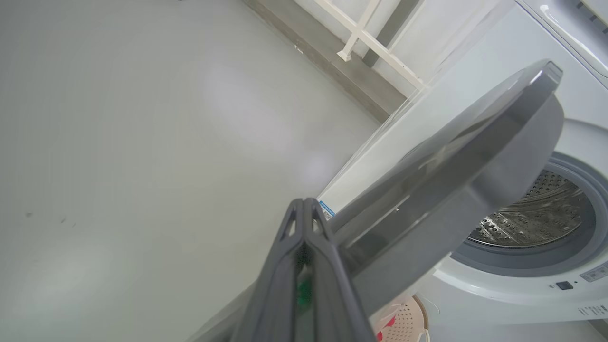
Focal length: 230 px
How far is pixel x=94, y=289 from where the picture was taken?
Answer: 46.3 cm
Kindly provide the distance between pixel x=94, y=289 and pixel x=57, y=295.
Answer: 6.3 cm
Find the depth of pixel x=57, y=295.
Answer: 43.0 cm
